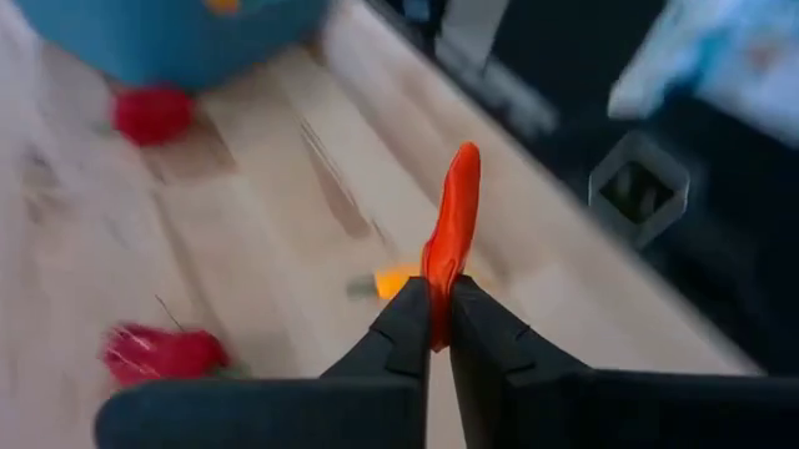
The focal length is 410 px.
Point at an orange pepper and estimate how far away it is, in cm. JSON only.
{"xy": [445, 253], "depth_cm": 10.7}
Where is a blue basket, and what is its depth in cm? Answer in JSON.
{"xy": [154, 41], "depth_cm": 19.6}
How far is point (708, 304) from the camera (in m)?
0.23
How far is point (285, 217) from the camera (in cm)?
19.8
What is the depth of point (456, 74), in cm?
33.7
